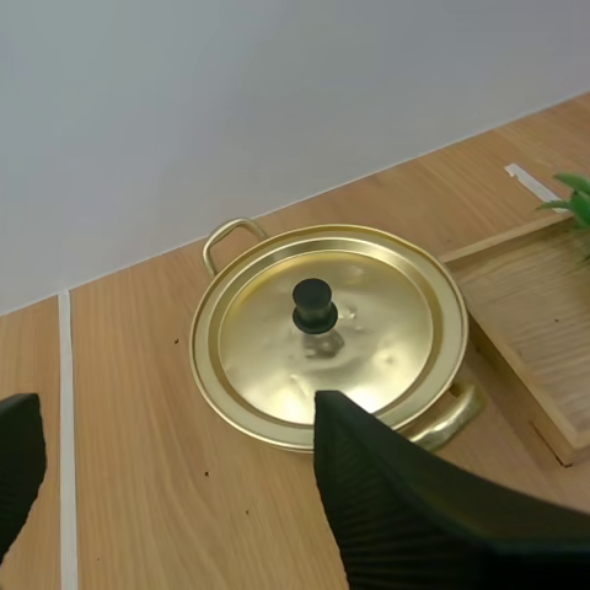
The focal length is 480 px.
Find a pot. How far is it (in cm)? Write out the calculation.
Position in the image: (349, 310)
Edges: (191, 330), (465, 346)
Size in the image = sqrt((465 - 191)^2 + (346 - 330)^2) = 274 px
Actual size: about 16.6 cm
Distance from the camera = focal length * actual size / size in the image = 480 * 16.6 / 274 = 29.1 cm
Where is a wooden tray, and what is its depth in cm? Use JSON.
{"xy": [541, 304], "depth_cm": 33.4}
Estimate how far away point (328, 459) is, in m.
0.105
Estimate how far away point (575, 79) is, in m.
0.460
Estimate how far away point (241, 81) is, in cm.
38.2
